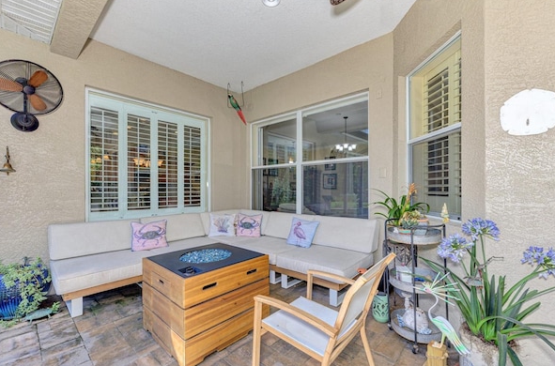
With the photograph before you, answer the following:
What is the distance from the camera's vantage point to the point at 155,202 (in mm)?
3639

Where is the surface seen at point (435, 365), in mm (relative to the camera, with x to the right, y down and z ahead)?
(998, 1156, 1544)

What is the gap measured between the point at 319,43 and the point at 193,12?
1.47m

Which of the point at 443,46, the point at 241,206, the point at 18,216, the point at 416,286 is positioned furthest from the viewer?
the point at 241,206

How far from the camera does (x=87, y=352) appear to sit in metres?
1.76

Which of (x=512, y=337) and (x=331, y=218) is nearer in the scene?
(x=512, y=337)

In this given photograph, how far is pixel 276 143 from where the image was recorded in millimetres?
4316

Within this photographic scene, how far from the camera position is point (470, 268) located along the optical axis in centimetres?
150

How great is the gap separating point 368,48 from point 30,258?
14.6ft

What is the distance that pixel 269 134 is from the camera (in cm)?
445

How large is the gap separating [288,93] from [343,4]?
1.59m

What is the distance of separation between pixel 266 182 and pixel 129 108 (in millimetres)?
2331

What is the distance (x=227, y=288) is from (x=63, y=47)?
120 inches

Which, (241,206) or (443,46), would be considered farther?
(241,206)

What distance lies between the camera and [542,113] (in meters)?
1.42

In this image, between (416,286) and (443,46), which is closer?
(416,286)

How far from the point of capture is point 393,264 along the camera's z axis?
8.20ft

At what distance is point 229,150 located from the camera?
4476mm

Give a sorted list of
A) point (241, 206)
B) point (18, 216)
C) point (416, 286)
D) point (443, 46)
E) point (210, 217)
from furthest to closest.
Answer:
point (241, 206)
point (210, 217)
point (18, 216)
point (443, 46)
point (416, 286)

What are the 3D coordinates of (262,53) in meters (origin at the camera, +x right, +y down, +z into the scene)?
(-0.20, -1.71, 3.29)

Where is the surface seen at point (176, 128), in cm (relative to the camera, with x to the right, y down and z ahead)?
(-159, -86, 388)

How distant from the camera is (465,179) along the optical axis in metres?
1.75

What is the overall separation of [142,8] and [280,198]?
2972 mm
